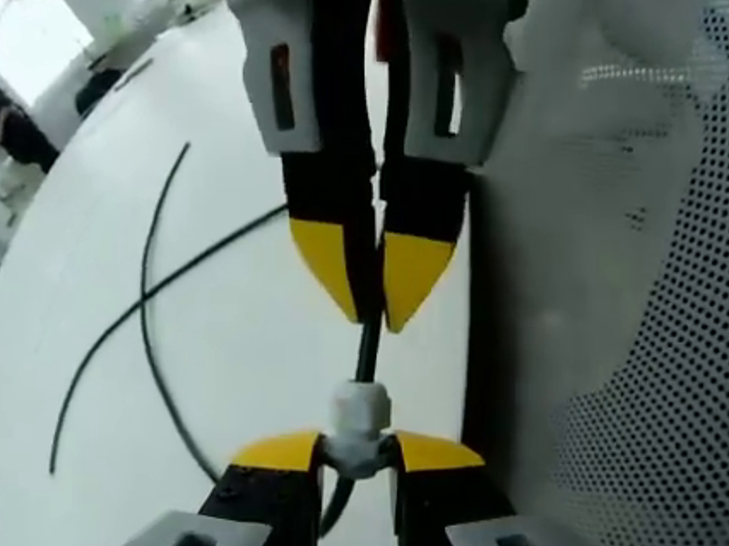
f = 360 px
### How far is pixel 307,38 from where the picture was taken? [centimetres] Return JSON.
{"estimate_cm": 8.5}

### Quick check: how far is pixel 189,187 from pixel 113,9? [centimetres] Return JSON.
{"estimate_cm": 275.4}

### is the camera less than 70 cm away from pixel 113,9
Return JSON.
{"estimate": false}

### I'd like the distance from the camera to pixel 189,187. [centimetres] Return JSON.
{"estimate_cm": 39.5}

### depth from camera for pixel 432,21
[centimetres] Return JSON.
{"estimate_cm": 7.0}

